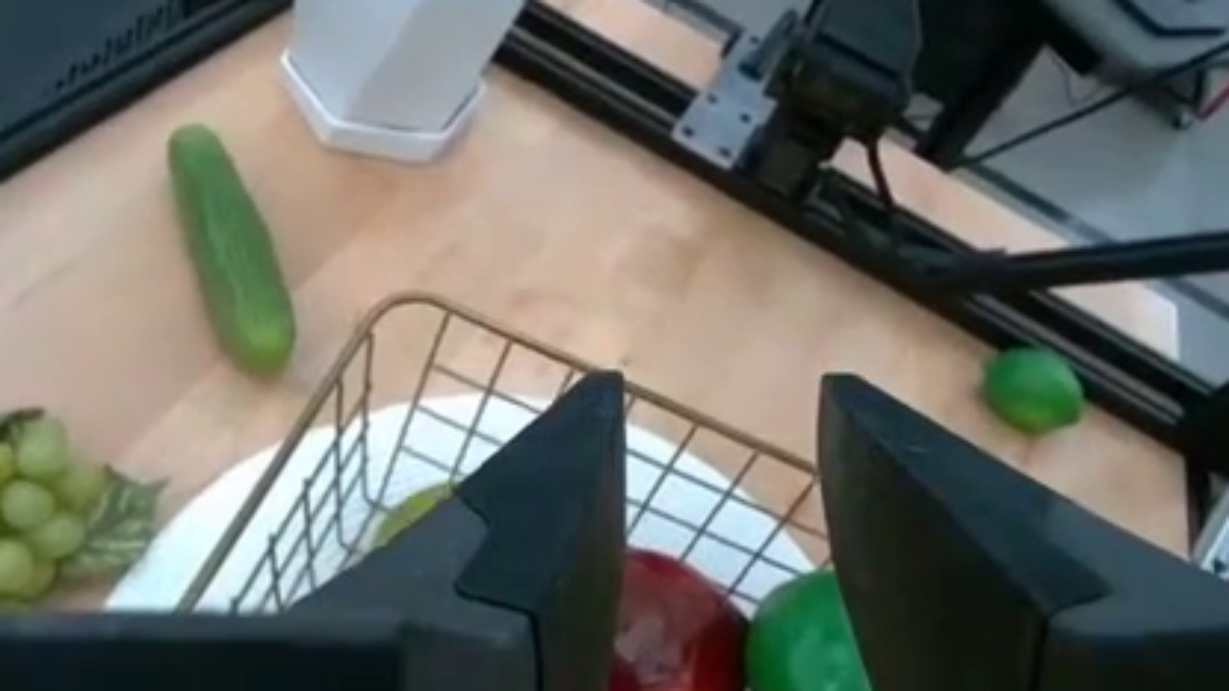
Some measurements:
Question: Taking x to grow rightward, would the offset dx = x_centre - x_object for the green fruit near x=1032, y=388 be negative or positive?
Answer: Negative.

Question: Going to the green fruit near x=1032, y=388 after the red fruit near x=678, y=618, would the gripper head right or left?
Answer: Right.

